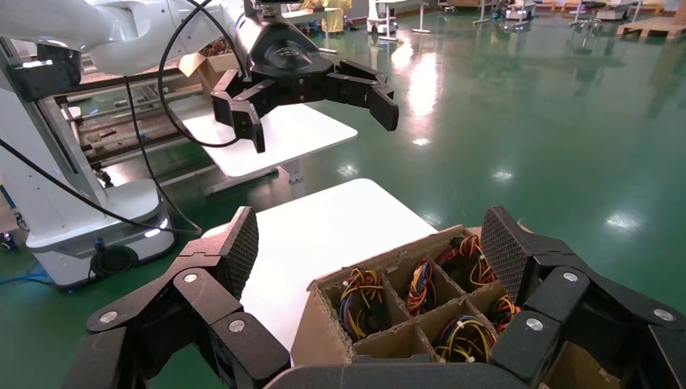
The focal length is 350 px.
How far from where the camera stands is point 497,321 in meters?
0.461

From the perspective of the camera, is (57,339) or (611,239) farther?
(611,239)

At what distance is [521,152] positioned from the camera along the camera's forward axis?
2629 mm

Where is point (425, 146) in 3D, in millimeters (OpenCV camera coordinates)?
(631, -412, 2807)

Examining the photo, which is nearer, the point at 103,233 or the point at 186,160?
the point at 103,233

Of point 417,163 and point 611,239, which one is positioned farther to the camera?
point 417,163

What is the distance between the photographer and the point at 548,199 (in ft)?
6.972

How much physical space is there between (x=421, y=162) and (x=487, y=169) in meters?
0.462

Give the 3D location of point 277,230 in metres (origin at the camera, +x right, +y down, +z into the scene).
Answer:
(-0.185, 0.089, 0.966)

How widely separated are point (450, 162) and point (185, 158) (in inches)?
79.64

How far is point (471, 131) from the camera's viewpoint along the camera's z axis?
9.772 feet

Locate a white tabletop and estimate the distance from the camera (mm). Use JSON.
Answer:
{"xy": [323, 236], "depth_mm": 941}

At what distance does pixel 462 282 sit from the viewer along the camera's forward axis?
0.526 m

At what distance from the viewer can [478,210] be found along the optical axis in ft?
6.872

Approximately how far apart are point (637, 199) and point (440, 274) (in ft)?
7.447

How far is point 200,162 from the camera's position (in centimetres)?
266.6

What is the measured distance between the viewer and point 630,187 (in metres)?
2.193

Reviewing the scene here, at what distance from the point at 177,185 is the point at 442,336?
7.729 feet
